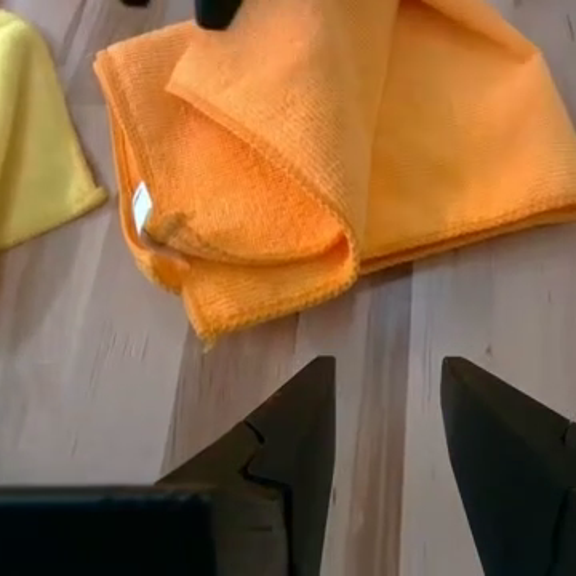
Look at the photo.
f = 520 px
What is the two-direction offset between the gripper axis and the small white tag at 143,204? Correction is 89 millimetres left and 20 millimetres up.
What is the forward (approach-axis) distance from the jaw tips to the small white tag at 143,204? About 99 millimetres along the axis.
